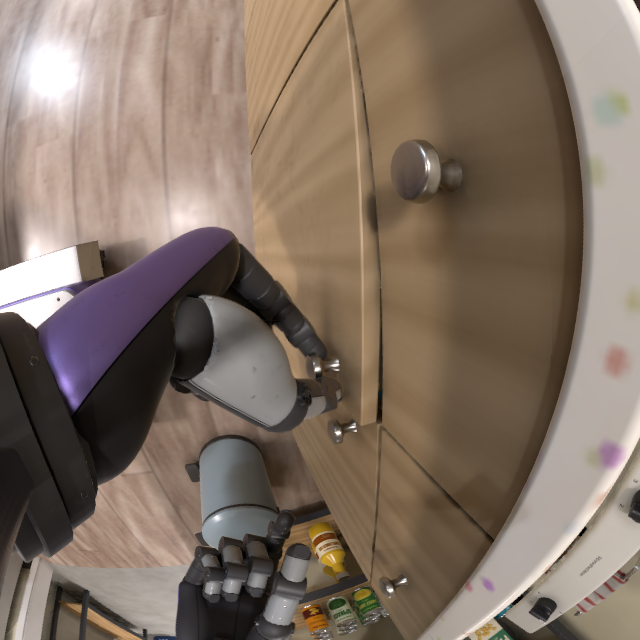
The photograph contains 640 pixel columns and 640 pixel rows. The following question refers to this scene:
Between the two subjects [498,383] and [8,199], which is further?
[8,199]

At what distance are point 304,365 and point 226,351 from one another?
38.4cm

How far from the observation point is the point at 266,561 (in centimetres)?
26.9

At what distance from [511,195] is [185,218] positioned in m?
0.85

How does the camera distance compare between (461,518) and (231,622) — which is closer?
(461,518)

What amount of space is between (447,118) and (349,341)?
0.617 feet

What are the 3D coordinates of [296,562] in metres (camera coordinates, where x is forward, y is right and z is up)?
(0.227, -0.024, -0.244)

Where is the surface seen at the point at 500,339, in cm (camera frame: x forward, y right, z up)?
(11.8, 8.2, -0.9)

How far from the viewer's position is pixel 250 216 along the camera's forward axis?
0.83 meters

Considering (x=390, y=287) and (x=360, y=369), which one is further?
(x=360, y=369)

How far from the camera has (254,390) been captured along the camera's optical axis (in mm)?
141

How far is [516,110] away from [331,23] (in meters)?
0.22

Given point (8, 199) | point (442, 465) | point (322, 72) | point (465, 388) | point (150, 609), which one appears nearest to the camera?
point (465, 388)

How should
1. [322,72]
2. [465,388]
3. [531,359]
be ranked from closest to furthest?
[531,359]
[465,388]
[322,72]

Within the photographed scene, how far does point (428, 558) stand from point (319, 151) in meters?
0.40

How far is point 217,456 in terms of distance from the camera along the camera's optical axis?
0.88 meters

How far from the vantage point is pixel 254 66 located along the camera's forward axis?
496 mm

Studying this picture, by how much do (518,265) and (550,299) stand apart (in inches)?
0.79

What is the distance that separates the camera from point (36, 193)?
555 millimetres

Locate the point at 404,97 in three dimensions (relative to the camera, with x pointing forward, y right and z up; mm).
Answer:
(135, 50, 131)

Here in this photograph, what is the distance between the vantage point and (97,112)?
0.56 meters

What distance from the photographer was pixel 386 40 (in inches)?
5.01

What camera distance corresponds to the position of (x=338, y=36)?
0.17 meters
